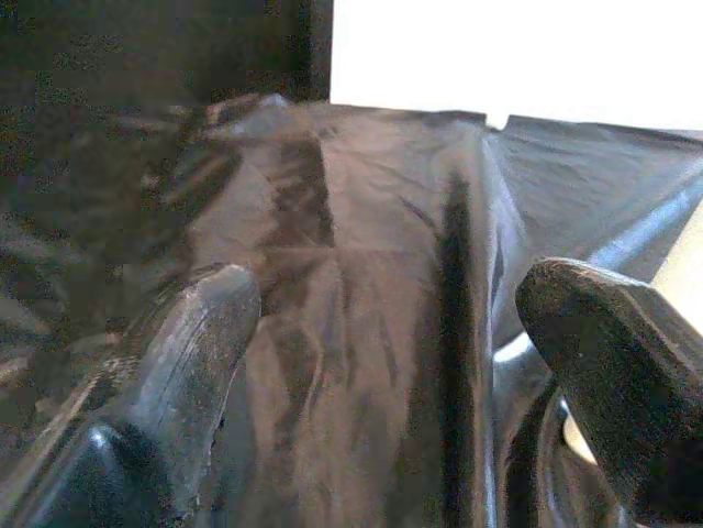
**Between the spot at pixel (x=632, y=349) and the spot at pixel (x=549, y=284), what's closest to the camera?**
spot at pixel (x=632, y=349)

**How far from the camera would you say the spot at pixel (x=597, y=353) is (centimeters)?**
7.5

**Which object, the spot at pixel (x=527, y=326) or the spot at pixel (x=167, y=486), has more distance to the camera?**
spot at pixel (x=527, y=326)

